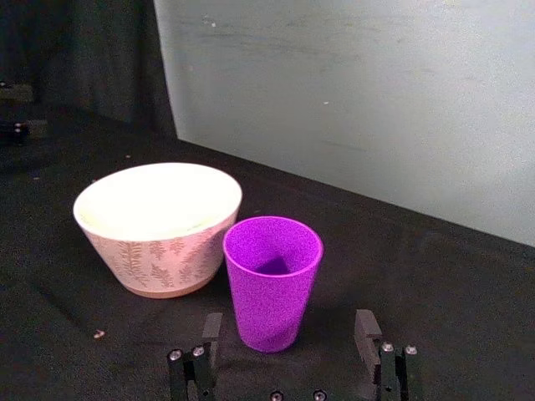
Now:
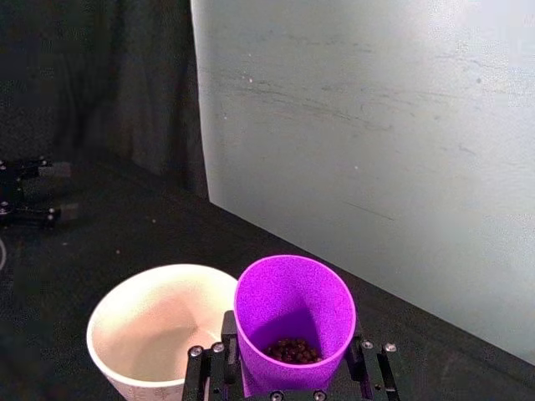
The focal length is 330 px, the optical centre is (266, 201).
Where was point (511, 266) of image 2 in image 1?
[474, 180]
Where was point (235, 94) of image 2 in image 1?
[198, 42]
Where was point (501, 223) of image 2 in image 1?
[463, 139]
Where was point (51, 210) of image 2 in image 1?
[17, 125]
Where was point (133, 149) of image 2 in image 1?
[96, 106]
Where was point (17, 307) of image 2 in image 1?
out of view
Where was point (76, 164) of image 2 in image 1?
[37, 117]
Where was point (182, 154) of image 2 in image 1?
[149, 109]
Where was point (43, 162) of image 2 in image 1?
[3, 85]
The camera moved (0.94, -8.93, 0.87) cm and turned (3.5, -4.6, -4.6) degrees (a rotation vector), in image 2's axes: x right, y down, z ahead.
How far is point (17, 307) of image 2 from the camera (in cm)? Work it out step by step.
Same point in image 1: out of view, so can't triangulate
Depth ≈ 36.4 cm
